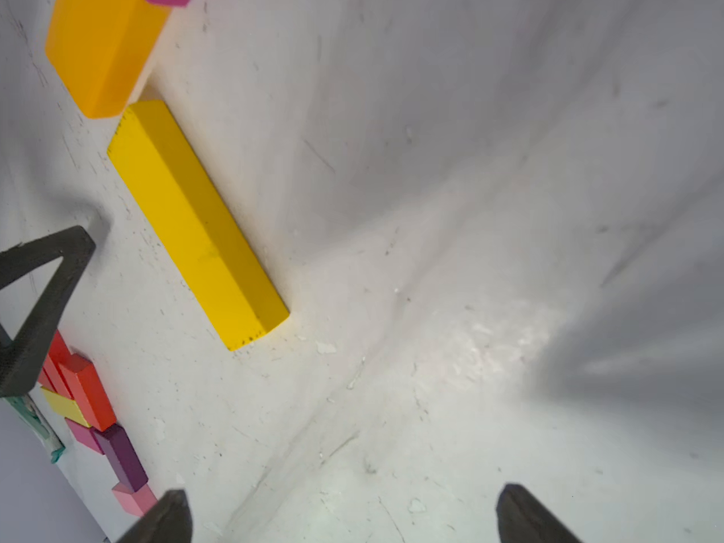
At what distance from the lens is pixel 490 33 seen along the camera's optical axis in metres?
0.087

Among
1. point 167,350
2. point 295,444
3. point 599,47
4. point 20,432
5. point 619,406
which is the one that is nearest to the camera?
point 599,47

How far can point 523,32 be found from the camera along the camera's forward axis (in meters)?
0.084

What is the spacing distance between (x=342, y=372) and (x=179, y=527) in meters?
0.075

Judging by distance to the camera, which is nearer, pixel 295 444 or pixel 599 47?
pixel 599 47

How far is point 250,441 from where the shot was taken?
0.210 m

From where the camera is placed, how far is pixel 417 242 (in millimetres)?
113

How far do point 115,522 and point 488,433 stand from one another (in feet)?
2.014

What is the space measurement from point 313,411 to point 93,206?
15.7 centimetres

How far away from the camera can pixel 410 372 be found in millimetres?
133

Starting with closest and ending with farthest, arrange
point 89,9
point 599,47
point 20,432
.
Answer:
point 599,47
point 89,9
point 20,432

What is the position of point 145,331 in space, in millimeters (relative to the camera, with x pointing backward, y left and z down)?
(-225, 132, 35)

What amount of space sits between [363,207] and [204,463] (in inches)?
8.94

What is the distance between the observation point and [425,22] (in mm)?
92

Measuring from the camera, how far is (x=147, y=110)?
13.6cm

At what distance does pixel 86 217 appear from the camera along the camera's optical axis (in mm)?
209

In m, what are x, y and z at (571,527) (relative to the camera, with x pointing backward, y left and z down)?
(-0.123, -0.067, 0.077)

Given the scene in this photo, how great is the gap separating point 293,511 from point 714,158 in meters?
0.230

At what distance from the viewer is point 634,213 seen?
0.086m

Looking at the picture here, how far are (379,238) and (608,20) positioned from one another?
0.068 m

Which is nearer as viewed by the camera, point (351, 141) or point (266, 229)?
point (351, 141)

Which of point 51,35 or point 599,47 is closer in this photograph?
point 599,47

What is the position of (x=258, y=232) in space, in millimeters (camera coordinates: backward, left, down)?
(-144, 39, -13)
